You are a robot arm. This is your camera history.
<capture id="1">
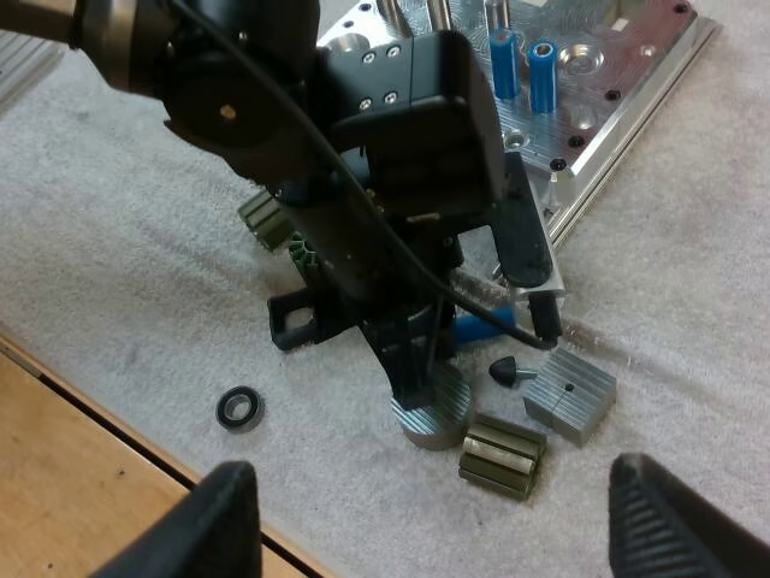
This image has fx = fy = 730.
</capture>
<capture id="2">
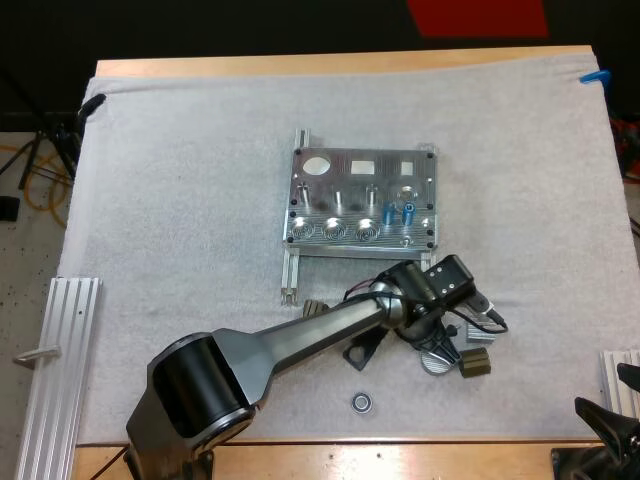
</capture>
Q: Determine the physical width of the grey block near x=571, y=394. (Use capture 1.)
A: 0.046 m
